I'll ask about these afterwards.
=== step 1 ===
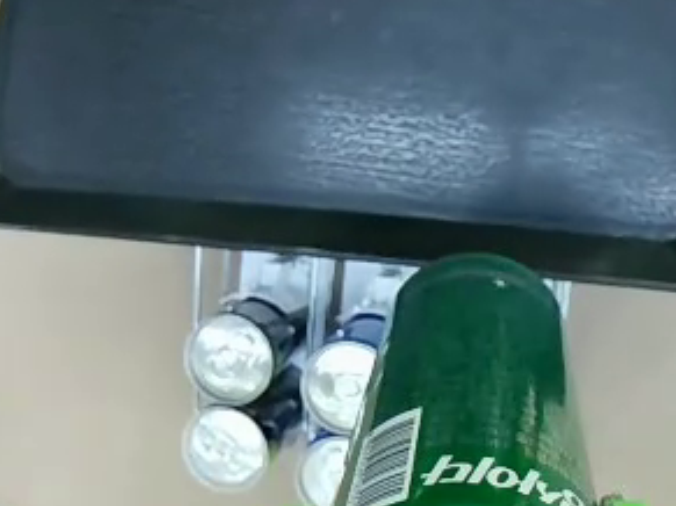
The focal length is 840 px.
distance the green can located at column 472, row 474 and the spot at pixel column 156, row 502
22.0 inches
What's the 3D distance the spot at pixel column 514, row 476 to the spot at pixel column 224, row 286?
19.2 inches
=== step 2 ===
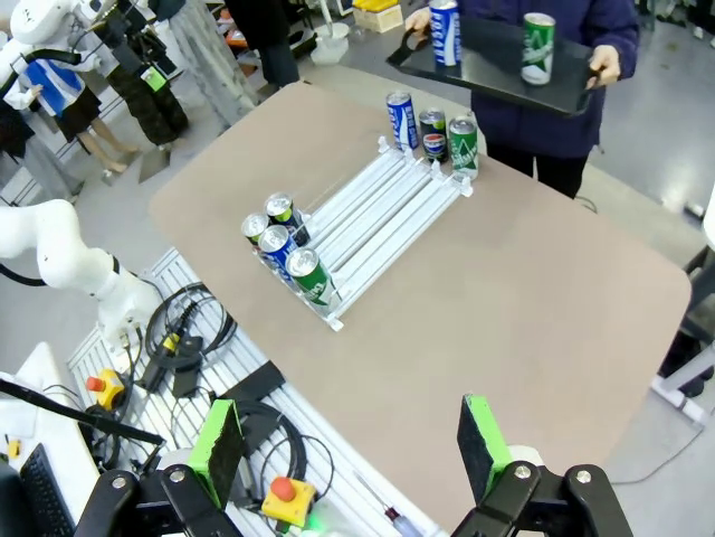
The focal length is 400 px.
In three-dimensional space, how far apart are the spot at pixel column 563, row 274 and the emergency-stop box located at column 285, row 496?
23.8 inches
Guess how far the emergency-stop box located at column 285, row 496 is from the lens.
24.1 inches
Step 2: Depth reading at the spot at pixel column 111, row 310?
34.7 inches
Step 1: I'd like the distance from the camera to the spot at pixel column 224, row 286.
23.7 inches
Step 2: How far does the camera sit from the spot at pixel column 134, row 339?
36.4 inches
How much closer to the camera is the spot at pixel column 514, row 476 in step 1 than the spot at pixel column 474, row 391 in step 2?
17.9 inches
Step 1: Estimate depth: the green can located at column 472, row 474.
5.0 inches
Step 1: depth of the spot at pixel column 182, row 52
15.3 inches
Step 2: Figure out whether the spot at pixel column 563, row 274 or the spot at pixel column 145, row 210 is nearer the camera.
the spot at pixel column 563, row 274
